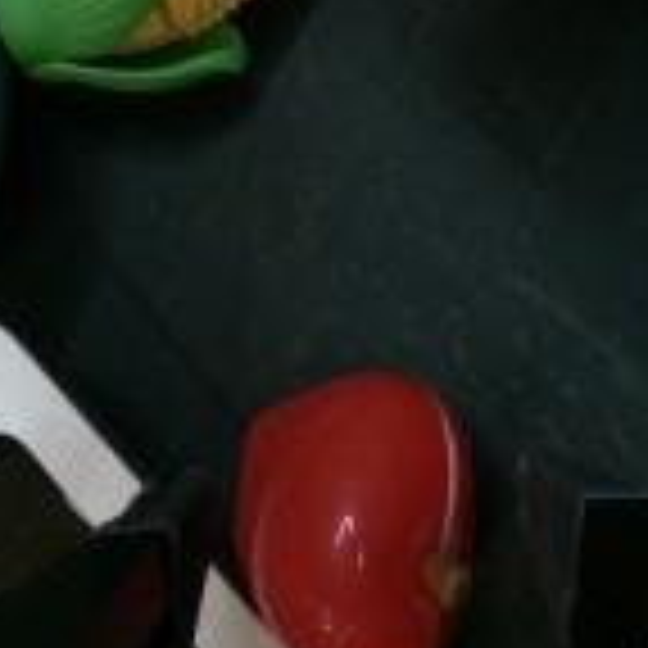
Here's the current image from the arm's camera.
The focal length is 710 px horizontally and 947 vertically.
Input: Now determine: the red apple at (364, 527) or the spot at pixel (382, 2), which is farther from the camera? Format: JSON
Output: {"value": "spot at pixel (382, 2)"}
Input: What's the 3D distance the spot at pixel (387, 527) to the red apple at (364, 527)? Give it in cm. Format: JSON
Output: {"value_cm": 0.4}
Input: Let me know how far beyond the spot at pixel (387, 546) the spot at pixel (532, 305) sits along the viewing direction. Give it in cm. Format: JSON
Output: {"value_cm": 3.4}
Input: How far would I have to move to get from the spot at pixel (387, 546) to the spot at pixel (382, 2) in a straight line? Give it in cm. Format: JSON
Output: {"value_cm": 9.8}
